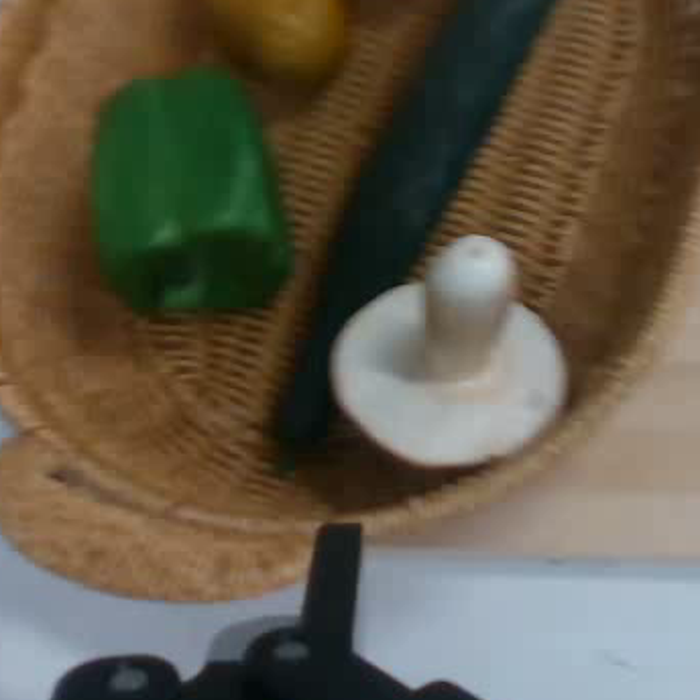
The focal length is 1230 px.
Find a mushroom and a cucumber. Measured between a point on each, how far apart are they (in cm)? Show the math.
Mushroom: at (450, 381), depth ≈ 40.4 cm
Cucumber: at (456, 104), depth ≈ 42.6 cm
Offset in the image plane ≈ 9.5 cm
Depth offset = 42.6 - 40.4 = 2.2 cm
Total distance = sqrt(offset in the image plane^2 + depth offset^2) = sqrt(9.5^2 + 2.2^2) = 9.8 cm
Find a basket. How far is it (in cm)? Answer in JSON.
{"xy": [123, 526], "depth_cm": 39.9}
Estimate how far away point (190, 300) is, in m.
0.448
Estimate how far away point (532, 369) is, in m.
0.411
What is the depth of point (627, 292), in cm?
43.7
